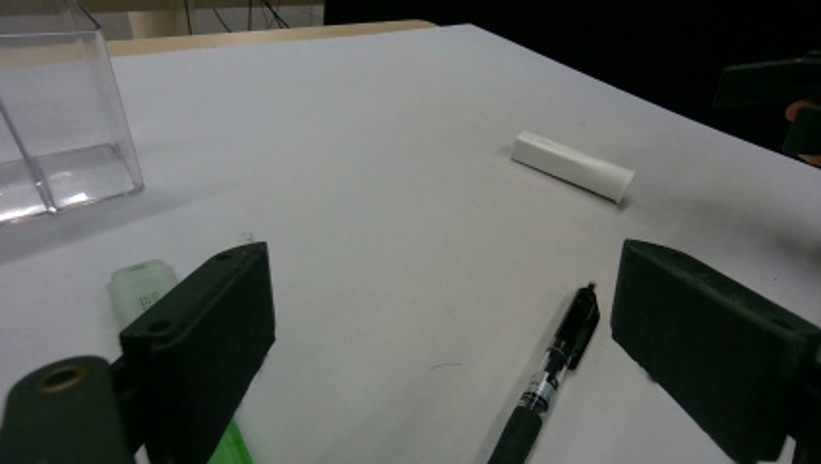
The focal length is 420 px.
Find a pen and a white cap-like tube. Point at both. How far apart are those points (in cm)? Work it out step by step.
Pen: at (562, 354), depth: about 18.9 cm
White cap-like tube: at (539, 153), depth: about 32.4 cm
Offset in the image plane: about 12.0 cm
Depth offset = 32.4 - 18.9 = 13.5 cm
Distance = sqrt(offset in the image plane^2 + depth offset^2) = sqrt(12.0^2 + 13.5^2) = 18.1 cm
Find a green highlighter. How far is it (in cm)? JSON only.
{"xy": [144, 281], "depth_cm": 17.6}
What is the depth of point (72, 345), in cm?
16.1
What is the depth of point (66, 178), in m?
0.21
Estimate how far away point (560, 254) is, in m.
0.26
